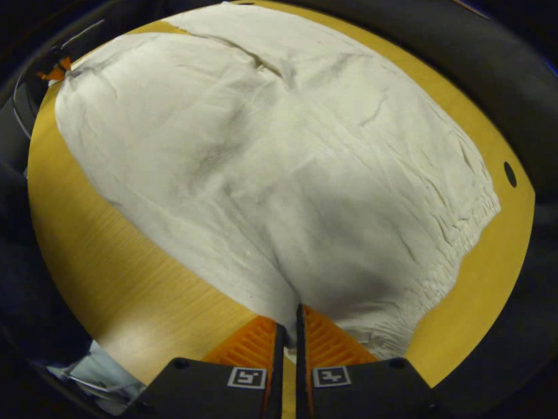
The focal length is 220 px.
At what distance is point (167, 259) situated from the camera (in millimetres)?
144

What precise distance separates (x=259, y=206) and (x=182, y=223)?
5.8 cm

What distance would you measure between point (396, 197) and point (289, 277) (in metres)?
0.11

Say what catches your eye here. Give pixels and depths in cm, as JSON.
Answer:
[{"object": "trousers", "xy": [274, 159], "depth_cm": 16.1}]

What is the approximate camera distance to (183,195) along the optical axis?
5.93 inches

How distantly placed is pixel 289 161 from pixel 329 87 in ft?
0.38

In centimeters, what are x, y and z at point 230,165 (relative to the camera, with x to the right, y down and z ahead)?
(-3.7, -3.8, 15.8)

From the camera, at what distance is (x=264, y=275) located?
14.0cm

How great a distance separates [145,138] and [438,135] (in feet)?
1.02

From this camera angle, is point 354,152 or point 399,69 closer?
point 354,152

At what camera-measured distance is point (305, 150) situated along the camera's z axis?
162 mm

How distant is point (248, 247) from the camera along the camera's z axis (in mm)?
145

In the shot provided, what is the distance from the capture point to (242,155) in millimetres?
161

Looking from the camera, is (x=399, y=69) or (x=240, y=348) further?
(x=399, y=69)

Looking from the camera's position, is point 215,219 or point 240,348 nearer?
point 240,348

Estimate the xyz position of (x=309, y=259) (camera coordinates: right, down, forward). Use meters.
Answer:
(0.021, 0.039, 0.144)

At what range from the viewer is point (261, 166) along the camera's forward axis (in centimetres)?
15.9

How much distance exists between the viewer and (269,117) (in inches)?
6.72
